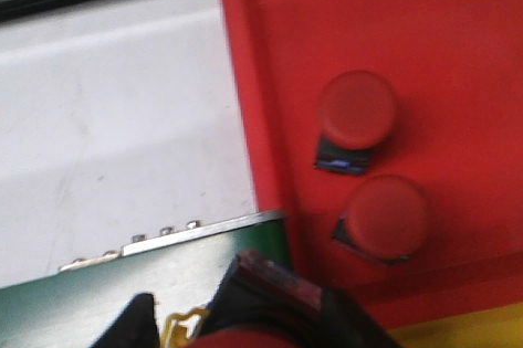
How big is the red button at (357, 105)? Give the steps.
Physical size: about 3.7 cm
Endpoints: (357, 71), (357, 148)
Apparent size = 148 - 71 = 77 px
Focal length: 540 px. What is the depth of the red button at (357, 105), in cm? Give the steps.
Distance = focal length * physical size / apparent size = 540 * 3.7 / 77 = 25.9 cm
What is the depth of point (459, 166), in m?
0.322
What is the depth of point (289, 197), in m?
0.317
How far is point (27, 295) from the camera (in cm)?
26.1
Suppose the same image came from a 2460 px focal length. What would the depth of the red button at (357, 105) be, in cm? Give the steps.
Distance = focal length * physical size / apparent size = 2460 * 3.7 / 77 = 118.2 cm
